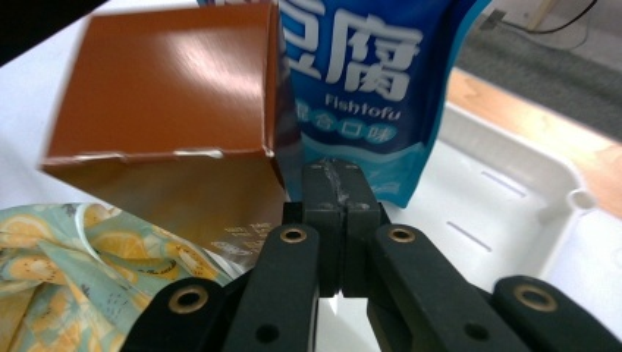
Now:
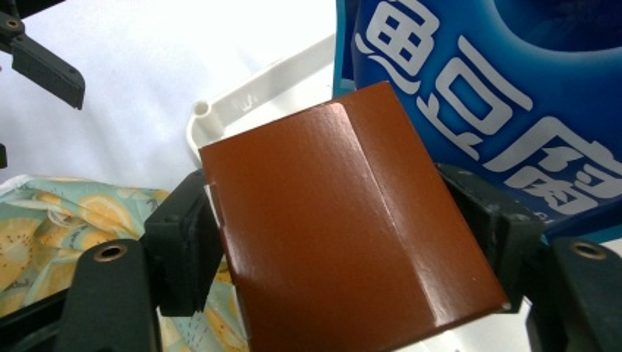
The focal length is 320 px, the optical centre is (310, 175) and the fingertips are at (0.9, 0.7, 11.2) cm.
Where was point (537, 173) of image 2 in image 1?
[358, 67]
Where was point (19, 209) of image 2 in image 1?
out of view
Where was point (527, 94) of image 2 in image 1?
[317, 0]
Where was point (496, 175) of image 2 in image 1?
[337, 85]
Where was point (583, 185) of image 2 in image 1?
[387, 62]
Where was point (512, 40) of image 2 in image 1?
out of view
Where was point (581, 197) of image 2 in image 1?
[395, 75]
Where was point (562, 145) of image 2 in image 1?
[355, 32]
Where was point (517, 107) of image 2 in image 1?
[317, 16]
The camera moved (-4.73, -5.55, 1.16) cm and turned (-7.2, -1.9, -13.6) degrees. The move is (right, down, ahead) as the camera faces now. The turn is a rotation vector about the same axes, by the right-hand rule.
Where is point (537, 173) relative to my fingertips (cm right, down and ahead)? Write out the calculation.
In image 1: (358, 67)
Lens distortion: small
Corrected for the turn = (358, 67) rotated by (7.2, 1.9, 13.6) degrees = (402, 36)
Parallax in y = 36 - 173 = -137 px
Pixels from centre = 36 - 175 = -139 px
Depth = (focal length * move down - pixels from centre * move ahead) / parallax = (320 * (-5.55) - (-139) * 1.16) / (-137) = (-1776 - (-161.24)) / (-137) = -1614.76 / (-137) = 11.8 cm
Right of the camera = (x - centre x) * depth / focal length = (537 - 310) * 11.8 / 320 = 8.4 cm
Down from the camera = (y - centre y) * depth / focal length = (173 - 175) * 11.8 / 320 = -0.1 cm
From the fingertips = (right, down, depth) - fingertips = (8.4, -0.1, 11.8) - (0.9, 0.7, 11.2) = (7.5, -0.8, 0.6) cm
Between the fingers? no
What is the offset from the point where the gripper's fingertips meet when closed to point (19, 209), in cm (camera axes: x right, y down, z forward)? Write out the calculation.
In image 1: out of view, so can't triangulate
Depth: about 20.4 cm
Right of the camera: about -18.7 cm
Down from the camera: about 2.1 cm
From the fingertips = (right, down, depth) - fingertips = (-18.7, 2.1, 20.4) - (0.9, 0.7, 11.2) = (-19.6, 1.4, 9.2) cm
Between the fingers? no
